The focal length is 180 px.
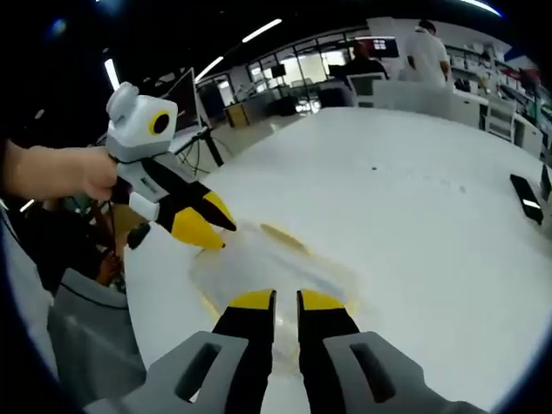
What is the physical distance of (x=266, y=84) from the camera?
4435 millimetres

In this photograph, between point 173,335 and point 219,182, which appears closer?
point 173,335

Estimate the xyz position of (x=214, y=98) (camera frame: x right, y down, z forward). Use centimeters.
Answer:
(-192.2, -333.4, 473.2)

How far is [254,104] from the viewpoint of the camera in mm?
4521

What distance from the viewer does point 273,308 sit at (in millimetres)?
85

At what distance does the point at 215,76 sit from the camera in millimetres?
4613

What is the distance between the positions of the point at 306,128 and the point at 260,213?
51.1 cm

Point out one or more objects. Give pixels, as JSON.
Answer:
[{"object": "dark phone", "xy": [525, 198]}]

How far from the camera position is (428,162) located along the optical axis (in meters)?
0.317

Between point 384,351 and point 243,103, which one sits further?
point 243,103

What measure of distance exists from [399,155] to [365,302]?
37.1 centimetres

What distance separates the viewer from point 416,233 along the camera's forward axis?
211mm

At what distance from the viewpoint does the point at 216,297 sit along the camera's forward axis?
23.8cm

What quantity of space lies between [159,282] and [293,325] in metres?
0.275

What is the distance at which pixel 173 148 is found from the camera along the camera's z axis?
57.5cm

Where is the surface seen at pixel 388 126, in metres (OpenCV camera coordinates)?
(0.395, -0.288, 0.523)

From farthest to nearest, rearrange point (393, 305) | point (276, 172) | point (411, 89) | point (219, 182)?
1. point (411, 89)
2. point (219, 182)
3. point (276, 172)
4. point (393, 305)

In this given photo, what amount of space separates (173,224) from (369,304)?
218 mm
